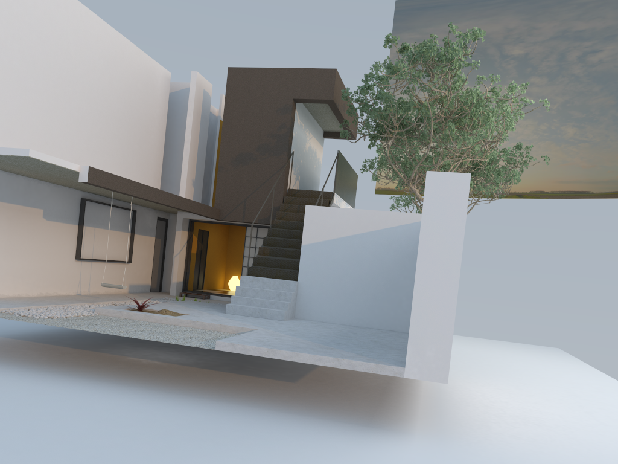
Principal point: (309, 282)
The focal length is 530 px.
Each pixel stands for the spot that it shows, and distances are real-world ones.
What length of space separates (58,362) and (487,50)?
2169 cm

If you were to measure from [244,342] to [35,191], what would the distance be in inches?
228

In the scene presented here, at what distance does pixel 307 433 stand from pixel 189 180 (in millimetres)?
9730

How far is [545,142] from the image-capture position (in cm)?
2134

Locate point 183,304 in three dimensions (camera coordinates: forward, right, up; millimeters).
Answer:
(10970, -2591, -460)

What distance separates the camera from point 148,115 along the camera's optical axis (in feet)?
43.4

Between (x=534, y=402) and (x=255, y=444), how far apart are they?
538 centimetres

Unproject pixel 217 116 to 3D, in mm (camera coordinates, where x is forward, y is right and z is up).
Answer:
(16965, -2911, 5264)

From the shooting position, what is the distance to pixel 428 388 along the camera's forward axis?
8.83 m

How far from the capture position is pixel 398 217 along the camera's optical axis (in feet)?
33.1

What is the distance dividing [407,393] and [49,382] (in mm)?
5064

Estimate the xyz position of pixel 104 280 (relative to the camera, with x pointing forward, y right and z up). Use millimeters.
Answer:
(12196, -4676, 55)

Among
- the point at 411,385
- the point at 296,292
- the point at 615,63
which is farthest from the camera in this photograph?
the point at 615,63

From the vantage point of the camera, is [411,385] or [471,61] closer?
[411,385]

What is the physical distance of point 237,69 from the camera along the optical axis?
13099 mm

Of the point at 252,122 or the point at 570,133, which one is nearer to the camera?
the point at 252,122

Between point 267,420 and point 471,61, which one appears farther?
point 471,61

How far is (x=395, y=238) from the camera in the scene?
1008 centimetres

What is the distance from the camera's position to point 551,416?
7.72 m

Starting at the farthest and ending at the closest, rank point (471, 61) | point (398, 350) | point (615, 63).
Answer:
point (471, 61) → point (615, 63) → point (398, 350)

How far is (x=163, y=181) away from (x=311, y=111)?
14.8ft

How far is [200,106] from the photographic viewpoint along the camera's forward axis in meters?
14.1

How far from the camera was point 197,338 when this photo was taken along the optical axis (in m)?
7.37
